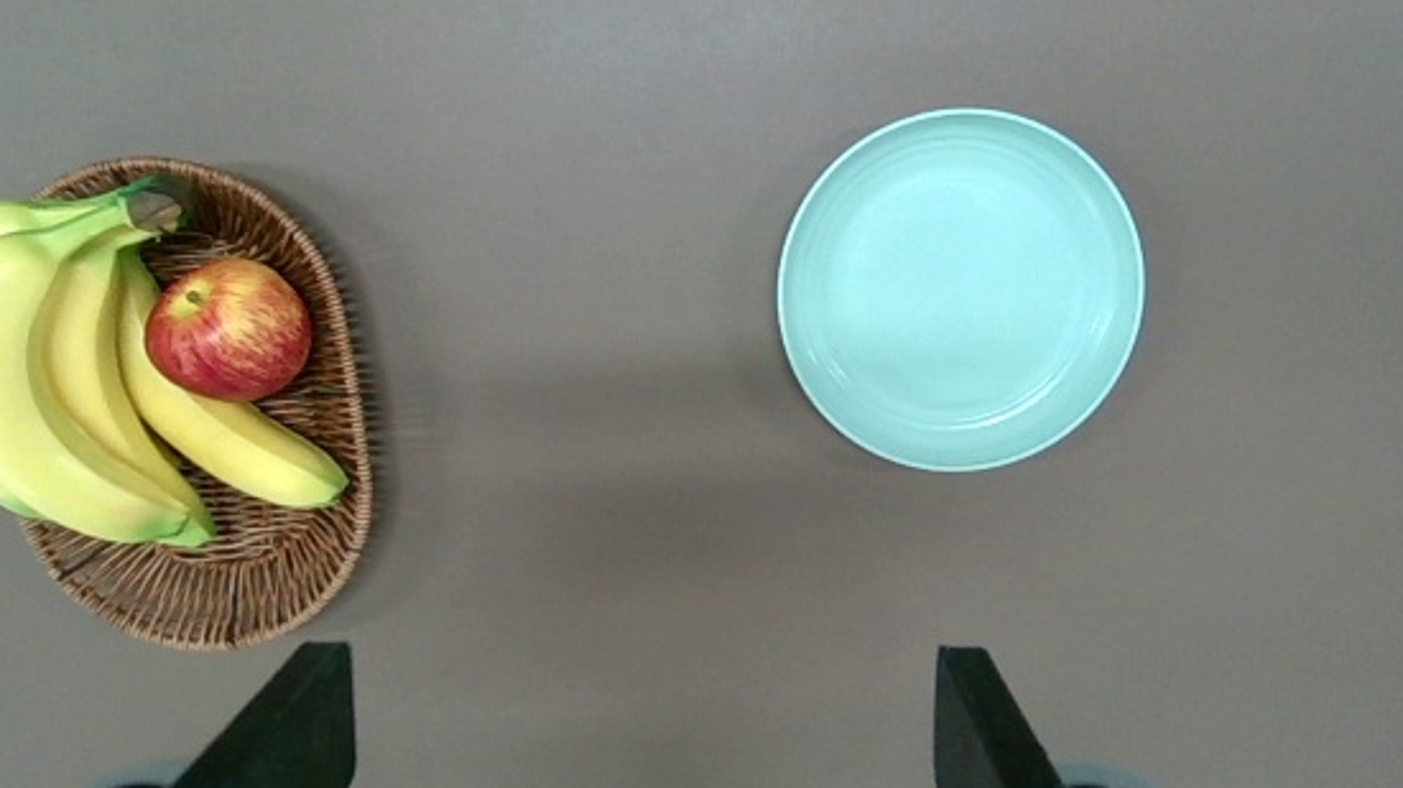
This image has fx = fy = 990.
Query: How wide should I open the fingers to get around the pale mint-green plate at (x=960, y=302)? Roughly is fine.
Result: Looks like 20 cm.
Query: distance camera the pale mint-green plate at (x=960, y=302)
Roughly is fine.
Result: The camera is 55 cm from the pale mint-green plate at (x=960, y=302).
